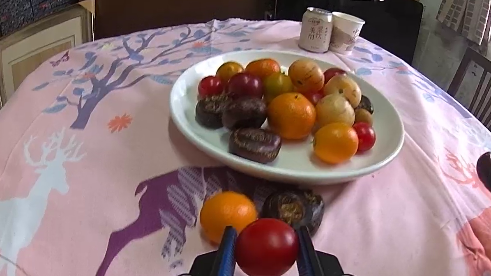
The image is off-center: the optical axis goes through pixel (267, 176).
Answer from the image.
Using a camera-centered coordinate system with x right, y down, z forward, where is the paper cup, in meters?
Answer:
0.169, -0.299, 0.438
